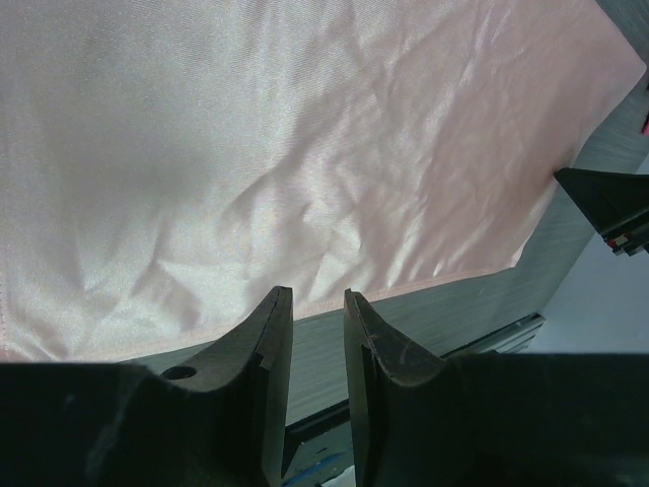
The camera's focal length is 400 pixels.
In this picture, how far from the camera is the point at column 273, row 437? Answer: 3.6 inches
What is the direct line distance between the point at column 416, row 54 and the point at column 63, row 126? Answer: 6.4 inches
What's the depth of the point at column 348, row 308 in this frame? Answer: 4.6 inches
